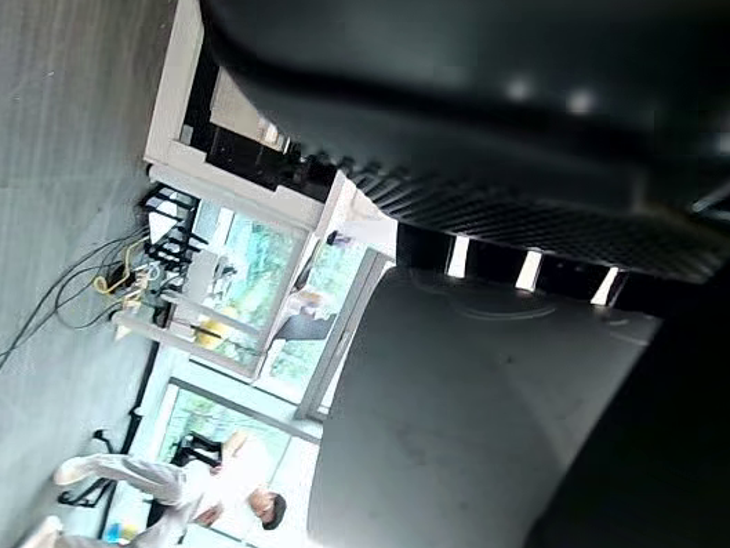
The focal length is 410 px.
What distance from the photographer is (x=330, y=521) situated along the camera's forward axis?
7.8 cm

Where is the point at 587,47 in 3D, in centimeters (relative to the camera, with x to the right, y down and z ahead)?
(2.0, -2.1, 3.8)

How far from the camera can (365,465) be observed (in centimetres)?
7.7

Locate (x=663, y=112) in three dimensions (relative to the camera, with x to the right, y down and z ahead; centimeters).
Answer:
(2.8, -1.5, 4.0)

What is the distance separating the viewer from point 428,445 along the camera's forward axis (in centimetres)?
7.4

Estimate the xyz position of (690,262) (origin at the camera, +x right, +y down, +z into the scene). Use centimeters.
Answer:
(5.2, -0.2, 6.6)

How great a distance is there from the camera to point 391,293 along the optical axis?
91 mm

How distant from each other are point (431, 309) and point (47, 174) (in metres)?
1.306

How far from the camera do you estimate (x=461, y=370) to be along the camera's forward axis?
0.078 metres

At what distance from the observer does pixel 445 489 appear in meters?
0.072

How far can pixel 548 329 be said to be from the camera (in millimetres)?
78

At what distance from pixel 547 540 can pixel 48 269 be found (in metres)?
1.523

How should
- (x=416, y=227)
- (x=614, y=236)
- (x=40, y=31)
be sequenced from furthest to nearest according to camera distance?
(x=40, y=31)
(x=416, y=227)
(x=614, y=236)

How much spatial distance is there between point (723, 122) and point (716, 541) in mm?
40

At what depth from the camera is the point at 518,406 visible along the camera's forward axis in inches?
2.83

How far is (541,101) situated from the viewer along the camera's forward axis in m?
0.043

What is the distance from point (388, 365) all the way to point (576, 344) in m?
0.035

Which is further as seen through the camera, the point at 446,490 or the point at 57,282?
the point at 57,282

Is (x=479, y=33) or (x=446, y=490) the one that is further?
(x=446, y=490)

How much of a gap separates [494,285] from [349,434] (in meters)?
0.045

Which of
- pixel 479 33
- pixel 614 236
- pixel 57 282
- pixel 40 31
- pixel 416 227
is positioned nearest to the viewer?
pixel 479 33

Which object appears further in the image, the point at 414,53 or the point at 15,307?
the point at 15,307

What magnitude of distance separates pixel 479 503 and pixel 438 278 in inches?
1.78
